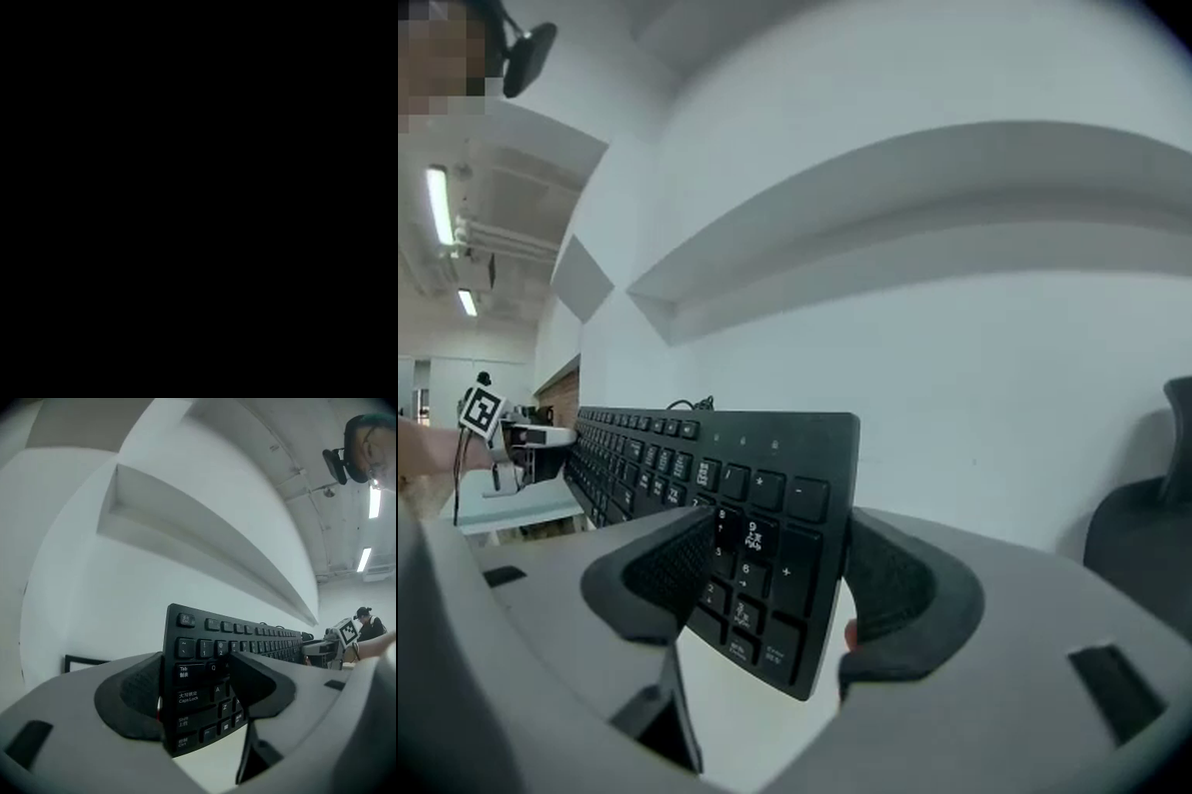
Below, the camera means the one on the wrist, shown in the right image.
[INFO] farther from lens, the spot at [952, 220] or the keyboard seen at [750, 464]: the spot at [952, 220]
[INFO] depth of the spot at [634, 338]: 58.0 centimetres
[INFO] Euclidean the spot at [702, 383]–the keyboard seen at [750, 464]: 54.1 centimetres
